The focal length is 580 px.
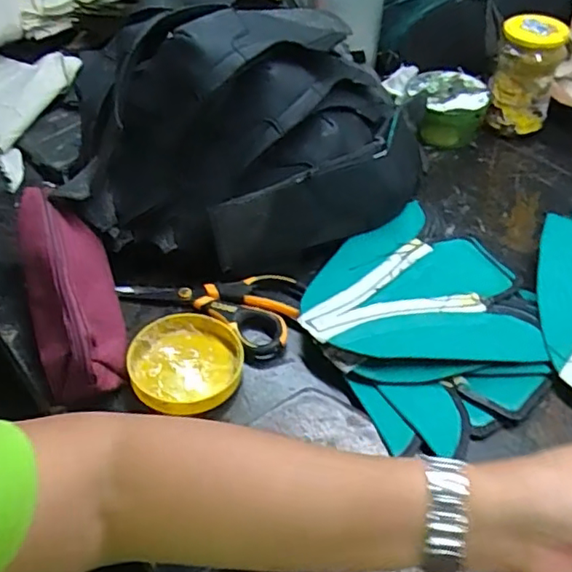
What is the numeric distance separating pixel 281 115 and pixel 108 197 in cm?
18.8

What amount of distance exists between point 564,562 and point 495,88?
0.554 m

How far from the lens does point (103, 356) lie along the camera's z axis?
489 millimetres

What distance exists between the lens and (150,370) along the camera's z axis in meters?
0.493

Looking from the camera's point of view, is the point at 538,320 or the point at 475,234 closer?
the point at 538,320

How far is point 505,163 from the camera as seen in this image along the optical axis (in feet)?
2.295

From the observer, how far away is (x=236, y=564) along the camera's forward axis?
0.326 metres

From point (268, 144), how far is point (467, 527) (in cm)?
36.3

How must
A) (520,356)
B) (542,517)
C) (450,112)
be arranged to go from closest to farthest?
1. (542,517)
2. (520,356)
3. (450,112)

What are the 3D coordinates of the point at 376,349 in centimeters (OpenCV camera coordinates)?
(7.4, 5.2, 47.9)

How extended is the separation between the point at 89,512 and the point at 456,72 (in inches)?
25.36

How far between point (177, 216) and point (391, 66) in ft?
1.347

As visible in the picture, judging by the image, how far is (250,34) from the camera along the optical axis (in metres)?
0.529

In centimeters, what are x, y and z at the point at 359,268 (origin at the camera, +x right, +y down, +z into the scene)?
(6.9, -1.6, 54.8)

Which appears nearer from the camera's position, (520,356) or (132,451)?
(132,451)

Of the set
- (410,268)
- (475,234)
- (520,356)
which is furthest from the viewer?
(475,234)

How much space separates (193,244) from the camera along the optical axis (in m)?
0.548

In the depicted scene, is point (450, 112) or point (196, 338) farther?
point (450, 112)

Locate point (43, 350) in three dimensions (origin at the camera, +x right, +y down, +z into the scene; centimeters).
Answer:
(-20.3, 5.4, 49.3)

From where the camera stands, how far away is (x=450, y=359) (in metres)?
0.473

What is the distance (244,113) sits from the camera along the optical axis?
1.723ft

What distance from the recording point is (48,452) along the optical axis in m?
0.311

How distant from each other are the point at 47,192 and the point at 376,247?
1.075 feet
